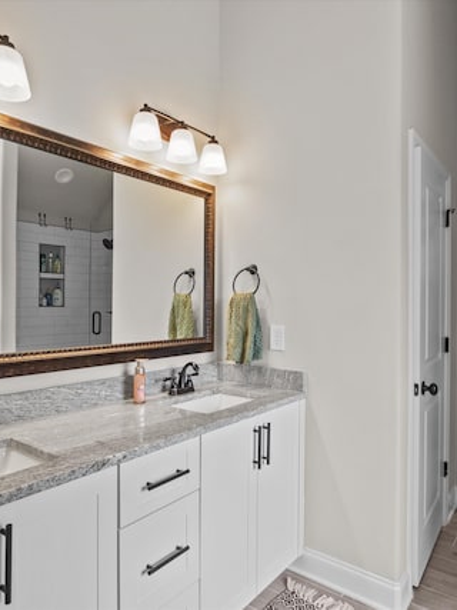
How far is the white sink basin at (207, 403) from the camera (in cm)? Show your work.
Endpoints: (172, 406), (251, 398)
Real span ≈ 38.2 cm
Span in pixels = sqrt((251 - 172)^2 + (406 - 398)^2) = 79 px
Focal length ≈ 460 px
Depth = focal length * real span / span in pixels = 460 * 38.2 / 79 = 222.4 cm
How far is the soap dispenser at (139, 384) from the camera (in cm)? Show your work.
Endpoints: (140, 359), (138, 404)
Real span ≈ 19.6 cm
Span in pixels = sqrt((140 - 138)^2 + (404 - 359)^2) = 45 px
Depth = focal length * real span / span in pixels = 460 * 19.6 / 45 = 200.4 cm
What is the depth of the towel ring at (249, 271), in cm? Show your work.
Endpoints: (252, 264), (252, 293)
Real span ≈ 15.8 cm
Span in pixels = 293 - 264 = 29 px
Depth = focal length * real span / span in pixels = 460 * 15.8 / 29 = 250.6 cm
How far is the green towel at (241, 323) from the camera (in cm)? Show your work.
Endpoints: (243, 291), (242, 364)
Real span ≈ 36.9 cm
Span in pixels = sqrt((243 - 242)^2 + (364 - 291)^2) = 73 px
Depth = focal length * real span / span in pixels = 460 * 36.9 / 73 = 232.5 cm
